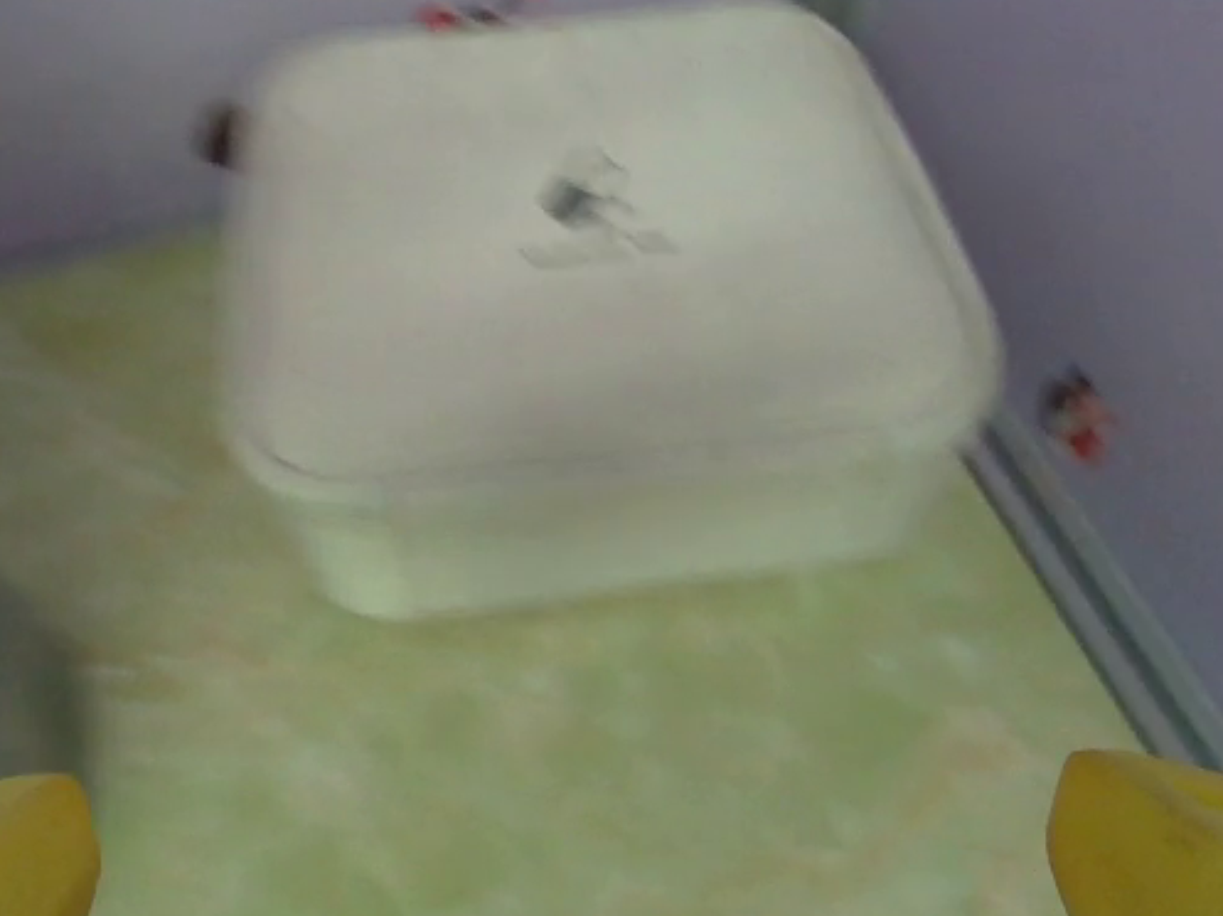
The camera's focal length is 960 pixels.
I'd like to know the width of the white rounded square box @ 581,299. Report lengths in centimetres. 25.9 centimetres
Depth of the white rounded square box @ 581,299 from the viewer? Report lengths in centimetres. 32.8 centimetres
